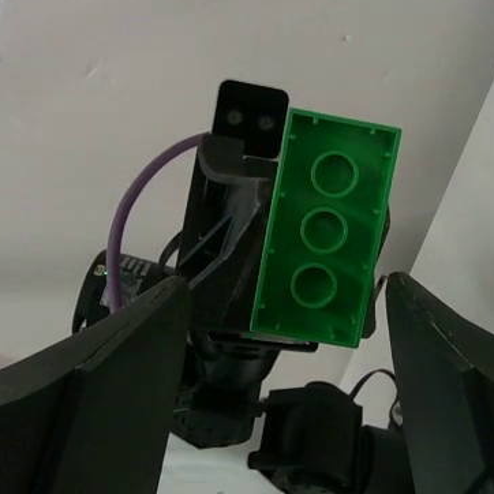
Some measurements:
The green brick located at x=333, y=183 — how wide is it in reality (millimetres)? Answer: 29 mm
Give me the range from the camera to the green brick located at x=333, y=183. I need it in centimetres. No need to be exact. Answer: 14 cm
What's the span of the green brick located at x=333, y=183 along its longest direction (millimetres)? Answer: 58 mm
